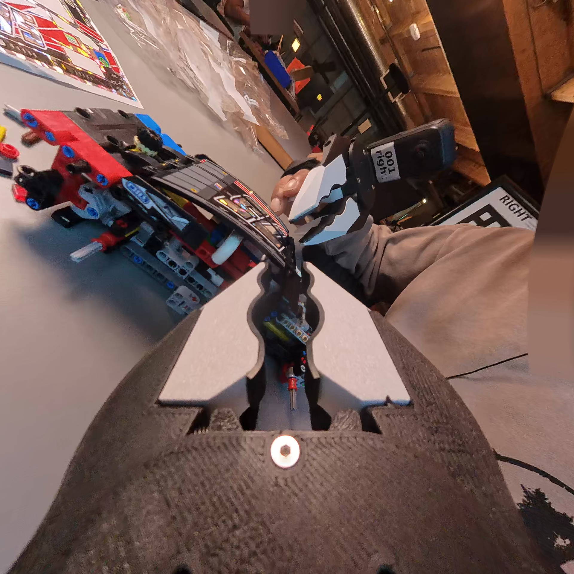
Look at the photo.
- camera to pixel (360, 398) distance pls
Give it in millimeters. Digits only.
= 64
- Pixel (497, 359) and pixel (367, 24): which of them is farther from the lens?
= pixel (367, 24)
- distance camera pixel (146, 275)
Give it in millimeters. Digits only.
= 159
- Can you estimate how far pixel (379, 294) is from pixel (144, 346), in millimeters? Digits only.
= 473
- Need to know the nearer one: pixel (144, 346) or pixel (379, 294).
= pixel (144, 346)
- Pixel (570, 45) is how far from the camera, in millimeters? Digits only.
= 2788
